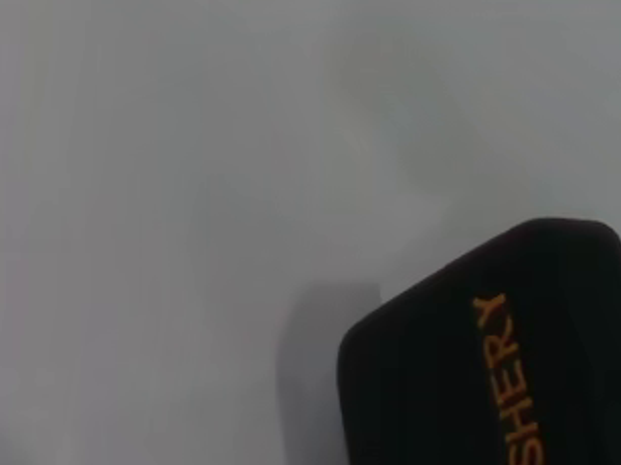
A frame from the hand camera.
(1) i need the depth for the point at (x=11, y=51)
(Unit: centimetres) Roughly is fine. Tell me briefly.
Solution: Somewhere near 32 centimetres.
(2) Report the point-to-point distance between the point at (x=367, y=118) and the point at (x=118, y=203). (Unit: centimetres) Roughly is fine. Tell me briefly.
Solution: approx 7 centimetres
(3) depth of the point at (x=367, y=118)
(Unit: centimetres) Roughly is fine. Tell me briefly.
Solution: That's 32 centimetres.
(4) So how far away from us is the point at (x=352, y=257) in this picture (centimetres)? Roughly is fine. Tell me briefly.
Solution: The camera is 31 centimetres from the point at (x=352, y=257).
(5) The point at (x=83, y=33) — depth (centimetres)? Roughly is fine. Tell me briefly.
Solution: Roughly 32 centimetres from the viewpoint.
